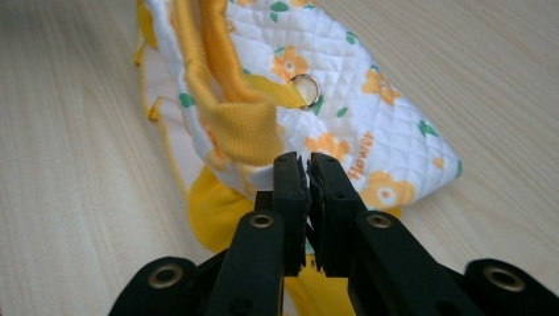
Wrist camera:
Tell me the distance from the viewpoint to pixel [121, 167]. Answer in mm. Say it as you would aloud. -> one hundred seventy-one millimetres
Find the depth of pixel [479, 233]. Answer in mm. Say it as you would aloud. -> one hundred seventy-two millimetres
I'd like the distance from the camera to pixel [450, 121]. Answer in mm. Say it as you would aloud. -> two hundred fourteen millimetres
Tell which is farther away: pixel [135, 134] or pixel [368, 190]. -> pixel [135, 134]
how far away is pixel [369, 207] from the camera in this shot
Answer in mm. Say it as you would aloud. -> one hundred thirty-nine millimetres
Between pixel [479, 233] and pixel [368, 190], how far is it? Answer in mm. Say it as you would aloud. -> eighty-six millimetres
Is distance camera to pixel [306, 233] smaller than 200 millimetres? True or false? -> true
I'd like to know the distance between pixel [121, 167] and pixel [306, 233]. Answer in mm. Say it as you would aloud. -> one hundred thirty-three millimetres
